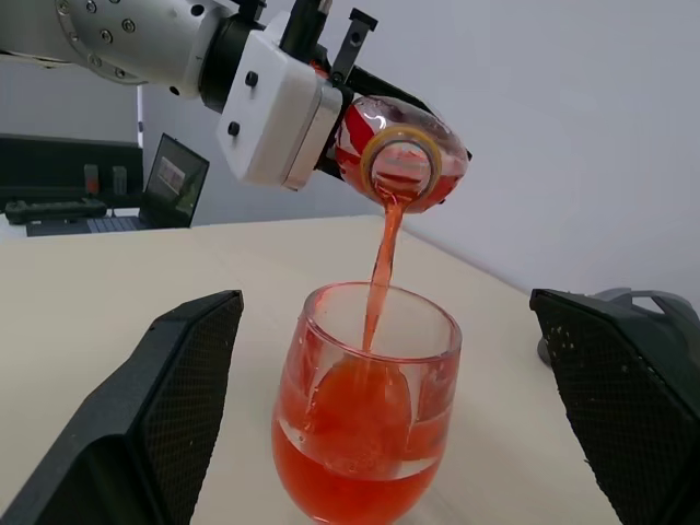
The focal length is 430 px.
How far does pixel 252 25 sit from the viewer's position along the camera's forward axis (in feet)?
0.649

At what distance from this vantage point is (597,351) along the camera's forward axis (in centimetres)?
7.5

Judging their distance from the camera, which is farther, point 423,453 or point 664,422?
point 423,453

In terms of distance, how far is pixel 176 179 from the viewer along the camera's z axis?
2.845ft

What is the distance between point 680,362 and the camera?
64 millimetres

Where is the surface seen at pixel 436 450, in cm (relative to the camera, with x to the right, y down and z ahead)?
(3.9, 7.9, 18.1)

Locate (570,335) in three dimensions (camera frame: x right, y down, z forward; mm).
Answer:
(45, 14, 85)

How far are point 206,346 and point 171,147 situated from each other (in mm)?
916

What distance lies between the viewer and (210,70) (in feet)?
0.661

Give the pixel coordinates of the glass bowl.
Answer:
[365,416]

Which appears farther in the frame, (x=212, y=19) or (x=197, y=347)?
(x=212, y=19)

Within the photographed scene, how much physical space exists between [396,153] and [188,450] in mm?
122

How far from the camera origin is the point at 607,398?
72mm

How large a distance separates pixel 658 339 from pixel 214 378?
0.252 ft

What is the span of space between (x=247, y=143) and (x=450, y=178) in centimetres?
7.9

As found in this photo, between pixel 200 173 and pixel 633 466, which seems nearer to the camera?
pixel 633 466

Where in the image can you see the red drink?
[382, 273]

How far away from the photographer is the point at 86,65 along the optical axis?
210 mm

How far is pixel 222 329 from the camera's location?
0.289 ft
